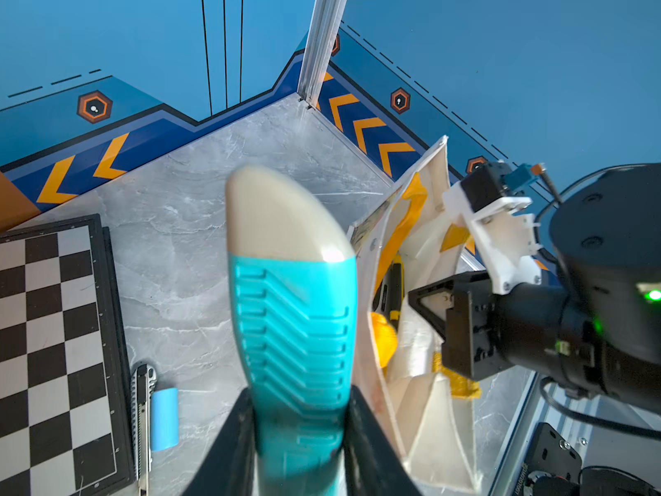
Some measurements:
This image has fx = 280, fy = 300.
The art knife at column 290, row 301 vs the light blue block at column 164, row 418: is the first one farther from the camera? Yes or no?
No.
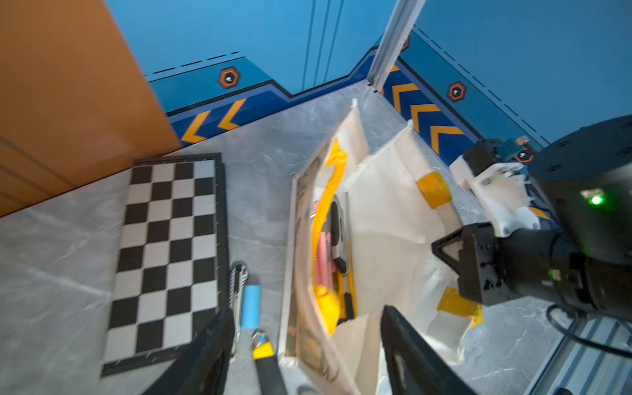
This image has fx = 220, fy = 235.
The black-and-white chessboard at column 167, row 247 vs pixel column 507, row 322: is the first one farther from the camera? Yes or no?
No.
